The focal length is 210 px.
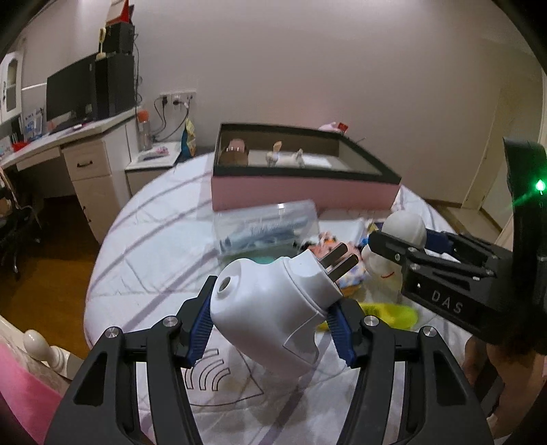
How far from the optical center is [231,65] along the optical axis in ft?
3.285

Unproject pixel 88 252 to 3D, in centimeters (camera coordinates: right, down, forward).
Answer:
(-115.5, 17.5, 97.1)

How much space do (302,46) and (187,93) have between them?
79.5 cm

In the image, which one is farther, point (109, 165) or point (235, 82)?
point (235, 82)

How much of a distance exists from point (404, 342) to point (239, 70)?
4.636ft

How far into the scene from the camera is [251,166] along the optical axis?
0.231m

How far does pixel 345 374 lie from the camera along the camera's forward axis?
11.6 centimetres

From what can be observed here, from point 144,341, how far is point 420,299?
0.438 ft

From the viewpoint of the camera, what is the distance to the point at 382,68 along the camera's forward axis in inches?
42.18

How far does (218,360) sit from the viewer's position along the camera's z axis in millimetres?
118

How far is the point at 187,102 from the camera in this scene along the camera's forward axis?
1098 millimetres

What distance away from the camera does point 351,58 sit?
1024mm

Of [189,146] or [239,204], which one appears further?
[189,146]

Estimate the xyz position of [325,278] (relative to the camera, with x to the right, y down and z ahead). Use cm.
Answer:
(2.4, 2.2, 8.3)

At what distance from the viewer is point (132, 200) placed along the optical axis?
25.3cm

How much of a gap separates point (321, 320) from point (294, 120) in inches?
56.83

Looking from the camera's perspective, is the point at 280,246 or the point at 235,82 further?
the point at 235,82
